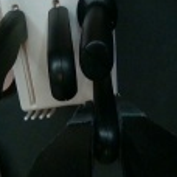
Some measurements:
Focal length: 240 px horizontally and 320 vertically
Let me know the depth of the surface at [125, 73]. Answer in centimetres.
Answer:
Roughly 27.8 centimetres.
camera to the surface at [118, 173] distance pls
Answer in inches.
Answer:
Roughly 10.6 inches.
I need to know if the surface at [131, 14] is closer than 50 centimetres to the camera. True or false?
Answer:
True.
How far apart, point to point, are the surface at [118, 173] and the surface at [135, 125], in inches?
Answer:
Roughly 6.9 inches.
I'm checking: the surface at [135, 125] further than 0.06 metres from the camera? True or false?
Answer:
True.
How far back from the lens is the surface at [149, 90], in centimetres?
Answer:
Roughly 27.4 centimetres.
